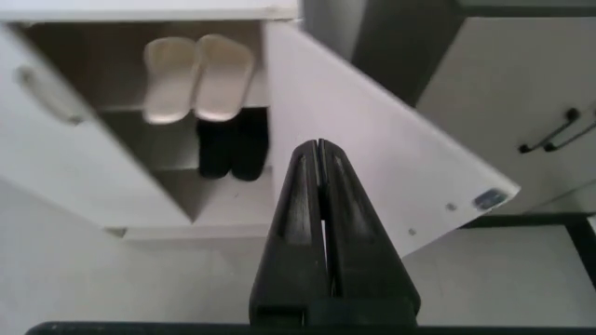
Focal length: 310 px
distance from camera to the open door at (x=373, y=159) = 32.6 centimeters
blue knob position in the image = Not in frame
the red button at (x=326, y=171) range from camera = Not in this picture
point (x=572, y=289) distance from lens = 104.3 centimeters
